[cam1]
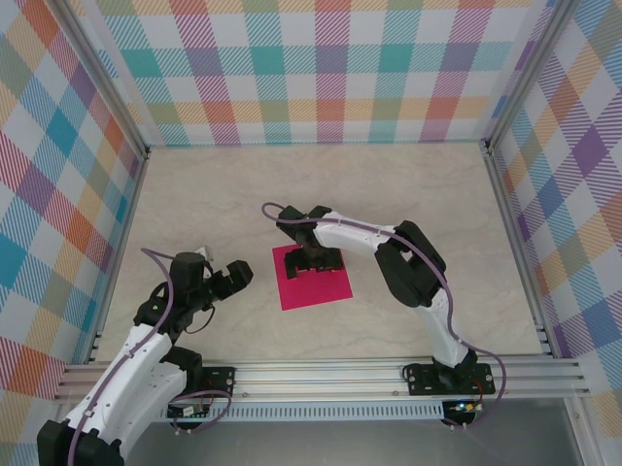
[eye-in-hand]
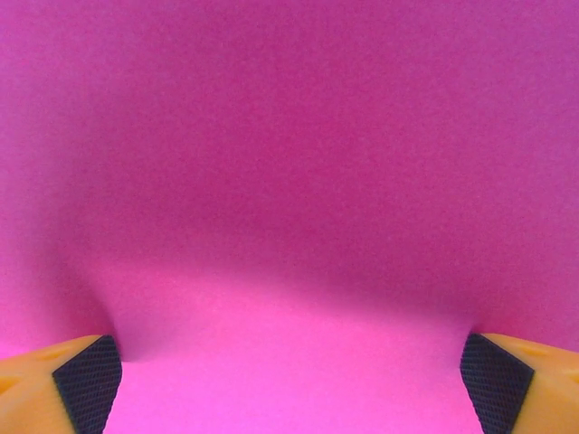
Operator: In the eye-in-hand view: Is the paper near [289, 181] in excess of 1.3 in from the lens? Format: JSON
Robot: {"result": true}
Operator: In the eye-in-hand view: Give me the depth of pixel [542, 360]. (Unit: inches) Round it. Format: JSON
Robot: {"result_in": 3}
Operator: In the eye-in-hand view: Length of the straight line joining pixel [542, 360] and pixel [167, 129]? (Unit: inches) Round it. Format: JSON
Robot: {"result_in": 4}
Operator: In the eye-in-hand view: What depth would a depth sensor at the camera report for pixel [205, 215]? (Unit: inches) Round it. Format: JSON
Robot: {"result_in": 3}
